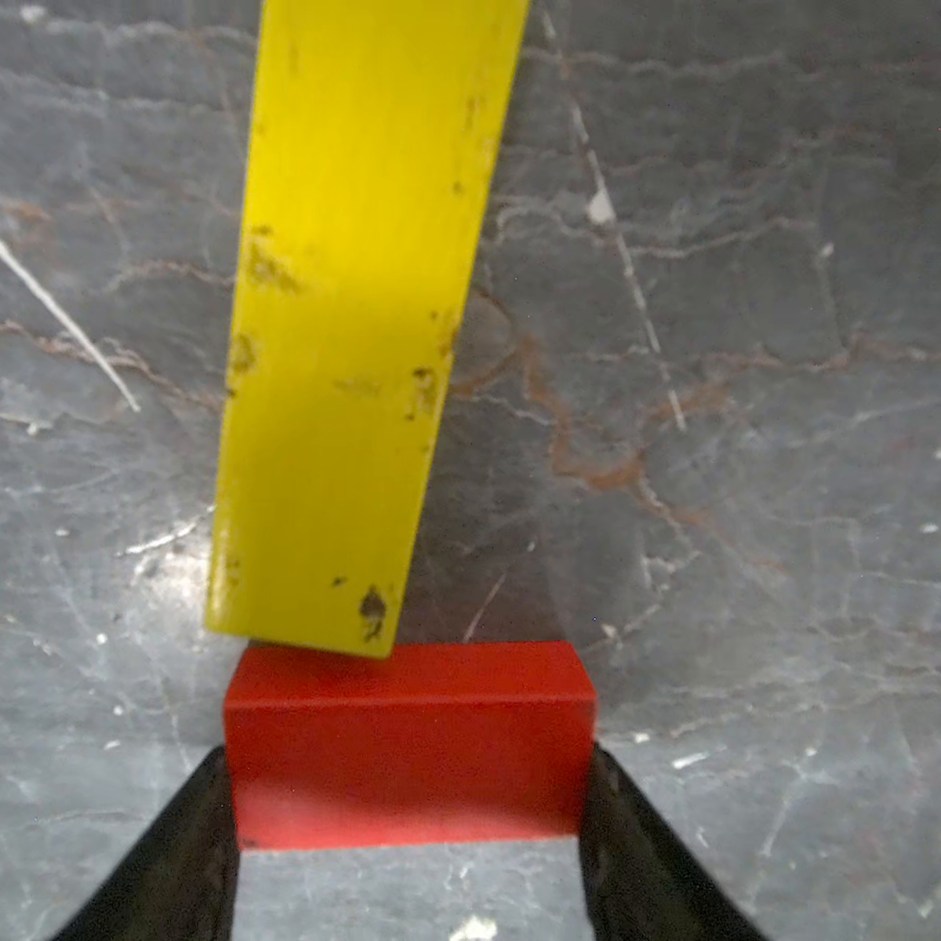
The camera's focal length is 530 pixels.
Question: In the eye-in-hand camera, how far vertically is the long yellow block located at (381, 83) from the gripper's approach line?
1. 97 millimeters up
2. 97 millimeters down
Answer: 1

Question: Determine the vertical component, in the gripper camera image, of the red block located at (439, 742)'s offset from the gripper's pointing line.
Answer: 14 millimeters up

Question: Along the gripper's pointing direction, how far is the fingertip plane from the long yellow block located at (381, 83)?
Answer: 7 millimeters

